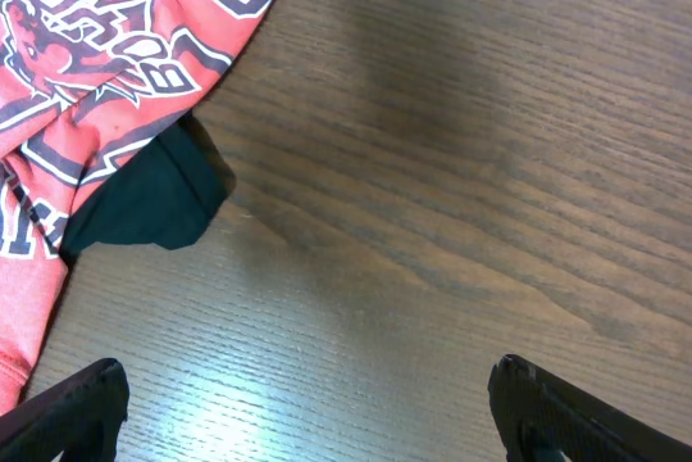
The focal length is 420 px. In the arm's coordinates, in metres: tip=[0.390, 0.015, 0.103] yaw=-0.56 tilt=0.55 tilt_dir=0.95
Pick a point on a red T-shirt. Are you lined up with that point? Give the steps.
Red T-shirt: pixel (45, 82)
Spot straight below the gripper: (298, 320)
Offset right in the picture ≈ -0.115 m
Offset up in the picture ≈ 0.107 m
Picture right, in the arm's axes = (cos(yaw), sin(yaw)) = (cos(-0.56), sin(-0.56)) = (0.847, -0.531)
Picture up, in the arm's axes = (-sin(yaw), cos(yaw)) = (0.531, 0.847)
Move = offset right × picture right + offset up × picture up = -0.115 × (0.847, -0.531) + 0.107 × (0.531, 0.847) = (-0.041, 0.152) m
New position = tip + move = (0.390, 0.015) + (-0.041, 0.152) = (0.349, 0.167) m
Distance to move = √((-0.041)² + 0.152²) = 0.157 m
Lined up (within 0.02 m)? 0.157 ≥ 0.02, so no
